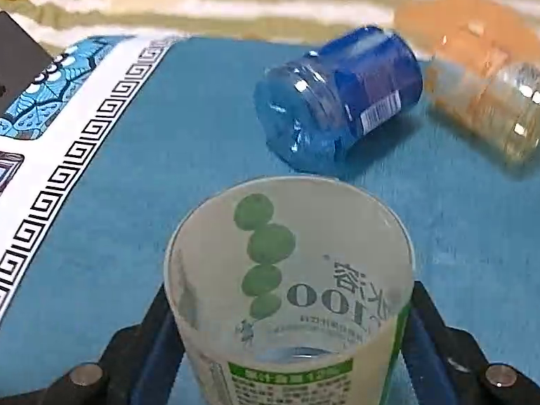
the blue jar at pixel (317, 103) or the cup at pixel (286, 277) nearer camera: The cup.
est. length of the blue jar at pixel (317, 103): 4.0 in.
the blue jar at pixel (317, 103) real width: 2.2 in.
